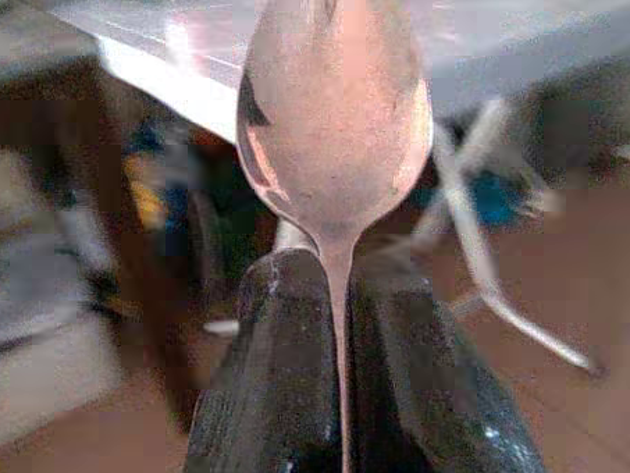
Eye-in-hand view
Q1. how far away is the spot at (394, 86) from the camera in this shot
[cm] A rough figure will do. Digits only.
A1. 12

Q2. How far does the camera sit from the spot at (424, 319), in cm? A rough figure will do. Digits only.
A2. 7

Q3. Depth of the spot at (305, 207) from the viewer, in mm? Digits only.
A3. 114

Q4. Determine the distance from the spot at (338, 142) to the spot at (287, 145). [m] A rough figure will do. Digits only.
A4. 0.01

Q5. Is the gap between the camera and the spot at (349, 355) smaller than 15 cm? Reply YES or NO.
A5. YES

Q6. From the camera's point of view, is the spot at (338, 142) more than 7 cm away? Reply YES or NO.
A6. YES

